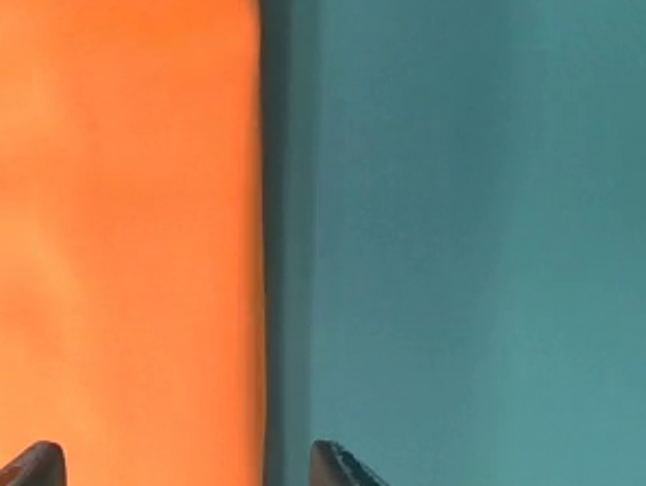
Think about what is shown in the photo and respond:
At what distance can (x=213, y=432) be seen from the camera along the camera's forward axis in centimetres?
22.0

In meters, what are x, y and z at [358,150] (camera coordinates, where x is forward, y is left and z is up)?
(0.215, -0.008, 0.022)

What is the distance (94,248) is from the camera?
0.216 metres

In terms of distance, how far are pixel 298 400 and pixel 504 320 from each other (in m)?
0.060

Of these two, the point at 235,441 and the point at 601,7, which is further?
the point at 235,441

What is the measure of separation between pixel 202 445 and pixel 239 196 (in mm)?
69

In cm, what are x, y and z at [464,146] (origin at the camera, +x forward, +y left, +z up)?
(20.8, -3.2, 2.2)

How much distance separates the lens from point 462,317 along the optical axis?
0.709 feet

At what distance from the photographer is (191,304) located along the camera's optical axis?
212 mm

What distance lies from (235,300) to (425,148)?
0.058 metres

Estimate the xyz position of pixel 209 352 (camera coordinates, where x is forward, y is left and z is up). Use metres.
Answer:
(0.214, 0.029, -0.028)

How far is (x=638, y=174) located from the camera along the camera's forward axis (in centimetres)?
19.9

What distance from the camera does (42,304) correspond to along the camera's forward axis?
0.740 ft

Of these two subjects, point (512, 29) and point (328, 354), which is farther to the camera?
point (328, 354)

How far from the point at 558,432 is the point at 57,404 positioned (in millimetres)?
134

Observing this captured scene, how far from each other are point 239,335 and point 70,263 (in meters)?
0.050

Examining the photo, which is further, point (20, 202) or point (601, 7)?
point (20, 202)

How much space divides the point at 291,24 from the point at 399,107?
1.31 inches

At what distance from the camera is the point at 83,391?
228 millimetres

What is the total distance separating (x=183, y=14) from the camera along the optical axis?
19.7 cm

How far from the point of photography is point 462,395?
8.67 inches
